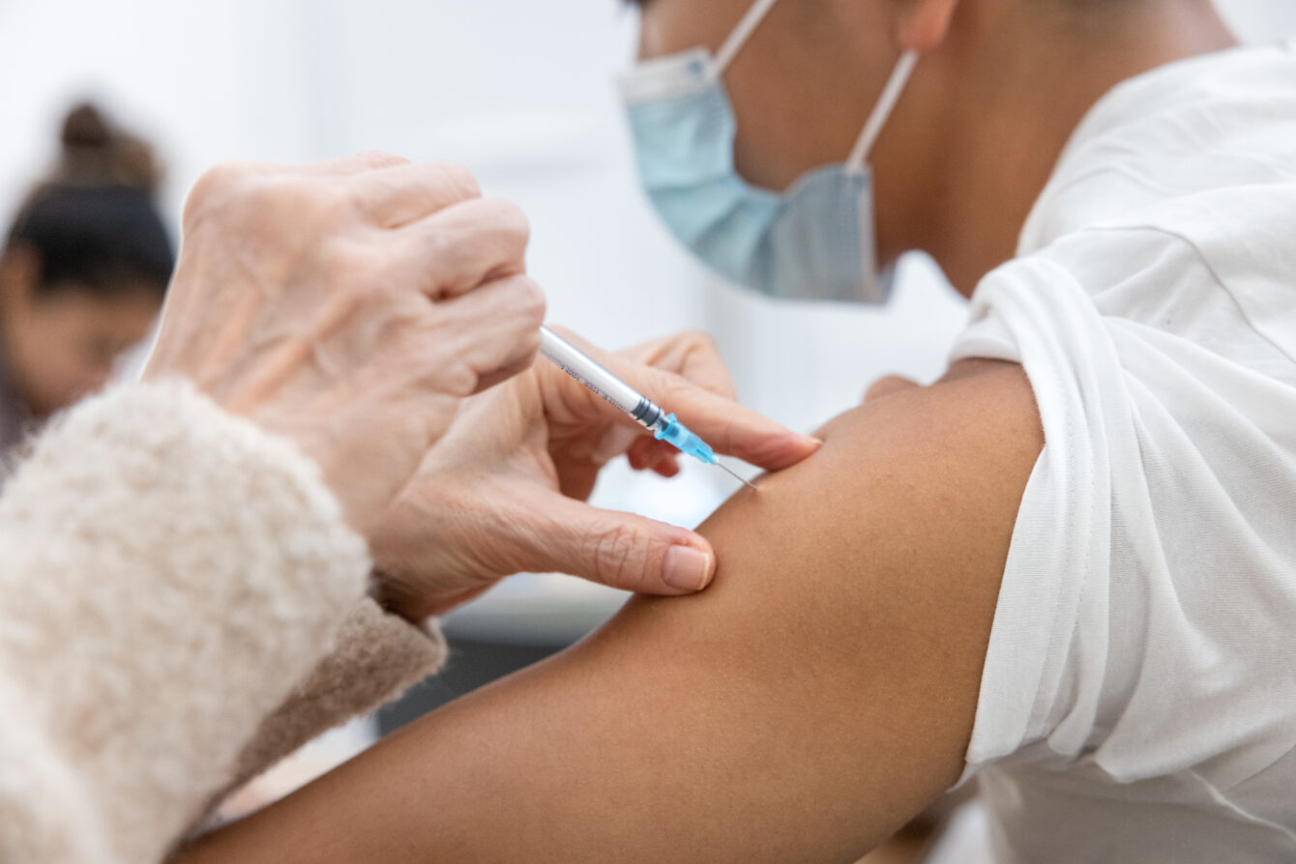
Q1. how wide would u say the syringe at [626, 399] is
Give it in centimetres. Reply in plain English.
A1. Measured across, the syringe at [626, 399] comes to 0.8 centimetres.

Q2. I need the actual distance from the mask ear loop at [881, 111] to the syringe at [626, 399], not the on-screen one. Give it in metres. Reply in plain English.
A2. The distance from the mask ear loop at [881, 111] to the syringe at [626, 399] is 0.234 metres.

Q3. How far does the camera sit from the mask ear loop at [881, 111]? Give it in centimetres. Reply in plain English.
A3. Seen from the camera, the mask ear loop at [881, 111] lies at a depth of 60.2 centimetres.

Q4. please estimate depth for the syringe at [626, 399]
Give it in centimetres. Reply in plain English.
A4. In camera coordinates, the syringe at [626, 399] has a depth of 44.1 centimetres.

